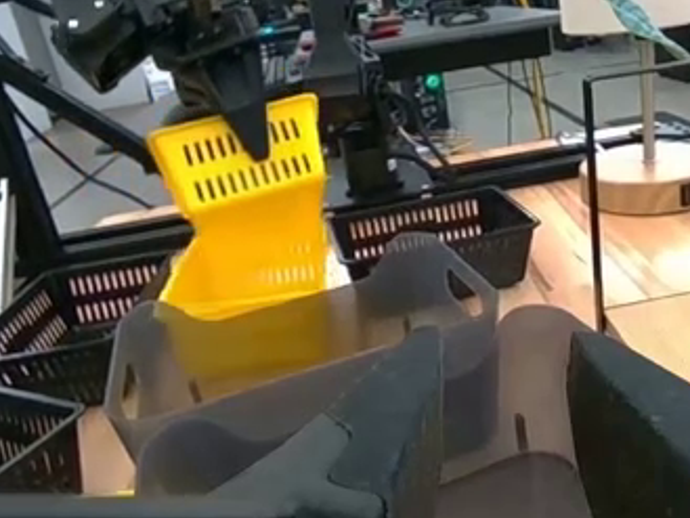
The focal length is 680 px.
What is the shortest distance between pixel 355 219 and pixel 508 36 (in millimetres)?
579

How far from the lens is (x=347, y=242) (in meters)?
0.616

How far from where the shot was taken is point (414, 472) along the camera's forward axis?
2.82 inches

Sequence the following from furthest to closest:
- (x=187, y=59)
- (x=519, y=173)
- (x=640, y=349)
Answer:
1. (x=519, y=173)
2. (x=187, y=59)
3. (x=640, y=349)

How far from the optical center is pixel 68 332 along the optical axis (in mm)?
662

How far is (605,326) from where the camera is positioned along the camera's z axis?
1.197ft

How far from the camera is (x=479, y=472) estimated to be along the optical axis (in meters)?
0.350

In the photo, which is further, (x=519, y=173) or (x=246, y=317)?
(x=519, y=173)

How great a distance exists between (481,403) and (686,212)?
38.1 centimetres

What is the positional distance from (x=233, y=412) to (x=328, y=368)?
4.4 centimetres

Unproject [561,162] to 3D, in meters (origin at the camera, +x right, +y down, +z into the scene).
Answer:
(0.252, -0.113, 0.764)

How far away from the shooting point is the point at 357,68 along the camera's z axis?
0.672m

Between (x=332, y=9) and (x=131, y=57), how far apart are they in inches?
11.21

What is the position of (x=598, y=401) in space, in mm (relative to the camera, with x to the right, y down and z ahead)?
(33, 19, 85)

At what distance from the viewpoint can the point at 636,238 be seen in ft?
1.886

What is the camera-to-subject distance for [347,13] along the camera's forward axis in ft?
2.212

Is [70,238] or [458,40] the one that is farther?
[458,40]

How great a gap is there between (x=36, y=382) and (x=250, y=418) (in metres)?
0.284

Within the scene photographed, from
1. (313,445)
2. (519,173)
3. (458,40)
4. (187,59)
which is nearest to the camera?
(313,445)

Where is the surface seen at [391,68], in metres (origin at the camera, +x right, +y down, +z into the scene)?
(0.071, -0.286, 1.012)

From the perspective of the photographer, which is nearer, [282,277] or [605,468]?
[605,468]

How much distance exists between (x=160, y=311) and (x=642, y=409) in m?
0.406

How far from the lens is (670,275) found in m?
0.505
